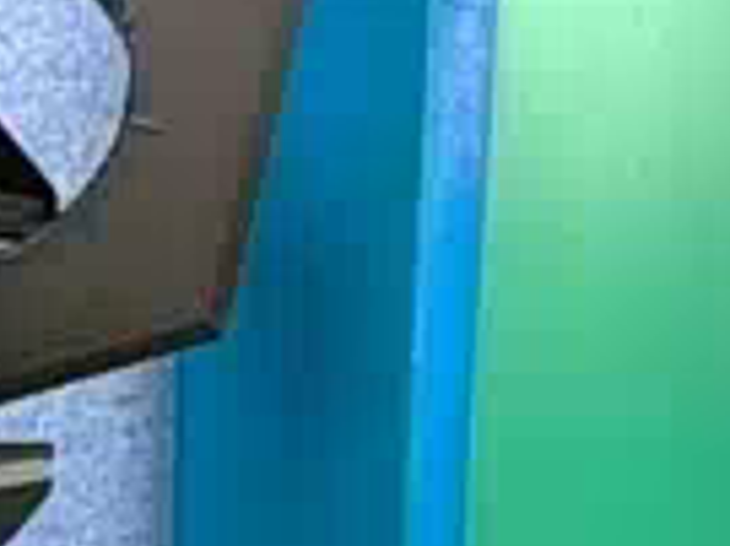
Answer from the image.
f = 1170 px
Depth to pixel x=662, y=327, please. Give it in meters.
0.462 meters
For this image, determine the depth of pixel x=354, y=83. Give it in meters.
0.264 meters
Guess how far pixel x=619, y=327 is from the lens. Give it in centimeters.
44.6 centimeters
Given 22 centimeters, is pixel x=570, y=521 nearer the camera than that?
No
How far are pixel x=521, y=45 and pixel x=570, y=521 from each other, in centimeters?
17.6 centimeters
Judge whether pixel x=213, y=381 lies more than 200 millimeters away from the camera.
Yes
